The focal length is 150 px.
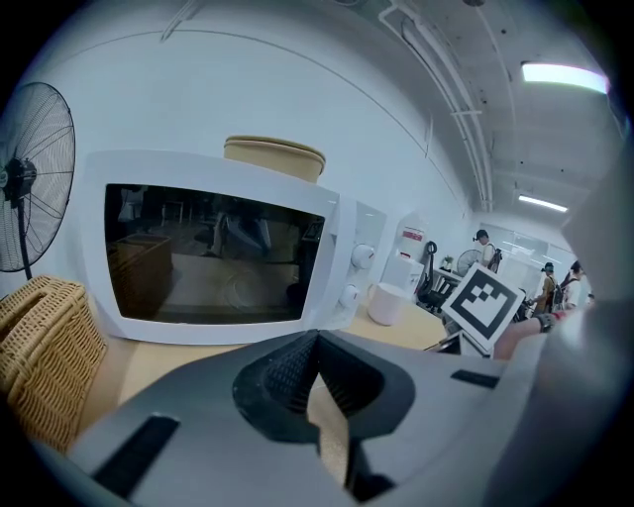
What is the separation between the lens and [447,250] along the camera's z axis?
237.7 cm

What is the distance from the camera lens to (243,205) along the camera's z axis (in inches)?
5.87

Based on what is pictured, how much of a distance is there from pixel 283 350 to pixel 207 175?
16.8 centimetres

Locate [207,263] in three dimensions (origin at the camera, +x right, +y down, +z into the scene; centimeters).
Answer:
(-12.5, 1.0, 15.1)

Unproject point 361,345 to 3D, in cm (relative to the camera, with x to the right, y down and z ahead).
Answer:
(2.7, 5.4, 8.0)

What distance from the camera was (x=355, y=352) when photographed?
0.072 metres

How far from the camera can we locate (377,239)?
254 millimetres

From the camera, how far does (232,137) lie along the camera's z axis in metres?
0.174

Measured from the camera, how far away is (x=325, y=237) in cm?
20.5

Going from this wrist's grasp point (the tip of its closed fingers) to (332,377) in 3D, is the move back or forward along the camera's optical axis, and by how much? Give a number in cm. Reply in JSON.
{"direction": "back", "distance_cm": 2.6}

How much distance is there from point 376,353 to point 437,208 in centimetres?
251.5

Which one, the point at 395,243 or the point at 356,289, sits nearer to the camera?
the point at 356,289

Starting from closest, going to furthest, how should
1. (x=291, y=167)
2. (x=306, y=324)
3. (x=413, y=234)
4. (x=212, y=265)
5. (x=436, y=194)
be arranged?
1. (x=212, y=265)
2. (x=291, y=167)
3. (x=306, y=324)
4. (x=413, y=234)
5. (x=436, y=194)

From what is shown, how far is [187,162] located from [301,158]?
0.467ft

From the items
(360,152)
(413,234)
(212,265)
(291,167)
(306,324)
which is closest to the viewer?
(212,265)

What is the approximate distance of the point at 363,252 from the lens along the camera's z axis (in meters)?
0.229

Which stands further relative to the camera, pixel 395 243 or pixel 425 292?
pixel 425 292

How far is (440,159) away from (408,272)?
1.816 metres

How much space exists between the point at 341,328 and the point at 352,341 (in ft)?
0.748

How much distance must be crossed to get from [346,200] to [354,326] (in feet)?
0.940

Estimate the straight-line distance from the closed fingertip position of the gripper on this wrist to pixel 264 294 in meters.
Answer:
0.116

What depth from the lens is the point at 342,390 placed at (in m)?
0.075

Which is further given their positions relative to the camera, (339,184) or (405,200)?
(405,200)

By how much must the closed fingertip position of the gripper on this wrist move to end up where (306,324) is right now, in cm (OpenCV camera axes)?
(-2.4, 6.4, 13.1)

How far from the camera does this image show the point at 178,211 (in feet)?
0.392

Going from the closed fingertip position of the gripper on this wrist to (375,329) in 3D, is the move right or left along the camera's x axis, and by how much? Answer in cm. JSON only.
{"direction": "right", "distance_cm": 14.2}

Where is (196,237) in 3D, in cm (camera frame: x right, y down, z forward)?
(-12.9, -2.0, 13.7)
